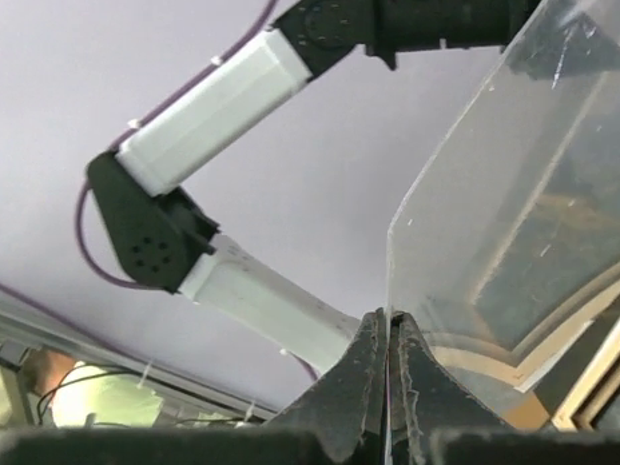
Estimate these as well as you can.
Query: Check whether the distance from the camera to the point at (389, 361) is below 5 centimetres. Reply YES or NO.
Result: NO.
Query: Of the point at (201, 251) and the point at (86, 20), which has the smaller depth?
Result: The point at (201, 251).
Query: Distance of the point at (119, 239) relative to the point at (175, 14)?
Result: 42.0 centimetres.
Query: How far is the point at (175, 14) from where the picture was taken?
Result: 82.8 centimetres.
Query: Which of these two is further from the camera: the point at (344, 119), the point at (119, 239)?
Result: The point at (344, 119).
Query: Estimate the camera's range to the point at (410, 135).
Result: 87.3 centimetres.
